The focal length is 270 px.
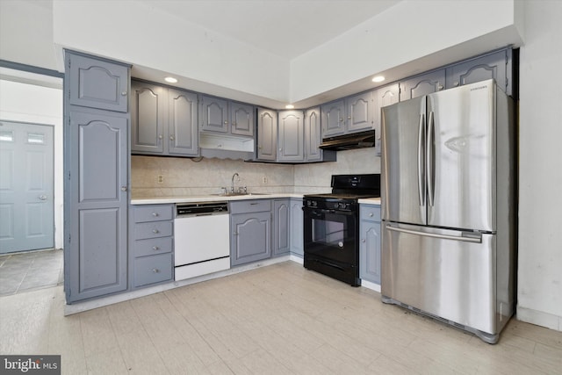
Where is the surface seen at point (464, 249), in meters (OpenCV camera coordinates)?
(1.31, 0.44, 1.91)

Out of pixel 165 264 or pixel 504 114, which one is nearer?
pixel 504 114

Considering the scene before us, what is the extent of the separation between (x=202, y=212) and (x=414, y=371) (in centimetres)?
232

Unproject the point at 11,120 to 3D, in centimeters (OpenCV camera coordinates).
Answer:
(-405, -100, 403)

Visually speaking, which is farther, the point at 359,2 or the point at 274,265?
the point at 274,265

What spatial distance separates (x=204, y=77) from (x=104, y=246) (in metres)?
1.94

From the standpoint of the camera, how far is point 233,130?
3.52 m

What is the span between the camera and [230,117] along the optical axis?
349 centimetres

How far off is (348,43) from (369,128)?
3.15 feet

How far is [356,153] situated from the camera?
12.0 ft

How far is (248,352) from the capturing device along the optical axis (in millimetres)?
1754

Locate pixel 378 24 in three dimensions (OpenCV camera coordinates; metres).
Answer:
(0.96, -1.62, 2.65)

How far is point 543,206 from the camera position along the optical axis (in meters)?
2.09

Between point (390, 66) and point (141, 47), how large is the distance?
234 cm

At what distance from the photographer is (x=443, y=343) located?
72.4 inches

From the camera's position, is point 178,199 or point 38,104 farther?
point 38,104

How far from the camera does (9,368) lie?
1605 mm

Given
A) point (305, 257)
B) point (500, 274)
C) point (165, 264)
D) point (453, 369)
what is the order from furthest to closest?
point (305, 257) → point (165, 264) → point (500, 274) → point (453, 369)

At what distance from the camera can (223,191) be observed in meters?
3.78

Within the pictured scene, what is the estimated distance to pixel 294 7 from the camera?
2.55m

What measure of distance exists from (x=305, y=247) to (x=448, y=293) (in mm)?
1741

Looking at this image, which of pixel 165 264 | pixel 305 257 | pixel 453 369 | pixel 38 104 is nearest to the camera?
pixel 453 369

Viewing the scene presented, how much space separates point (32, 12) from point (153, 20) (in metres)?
1.25
